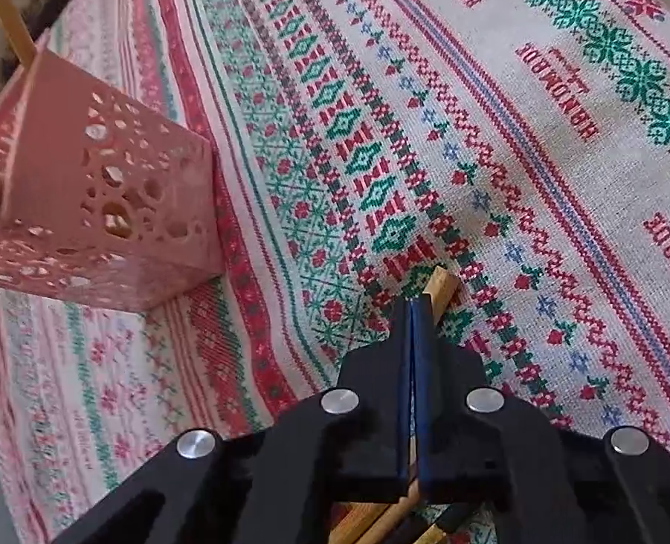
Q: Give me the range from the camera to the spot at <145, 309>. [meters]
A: ~0.218 m.
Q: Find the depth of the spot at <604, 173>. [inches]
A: ~4.5 in.
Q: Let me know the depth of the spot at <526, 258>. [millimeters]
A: ~126 mm.
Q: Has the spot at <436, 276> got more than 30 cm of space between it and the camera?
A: Nope.
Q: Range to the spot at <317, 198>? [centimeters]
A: ~17.1 cm.
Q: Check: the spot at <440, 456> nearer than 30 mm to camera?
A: Nope.
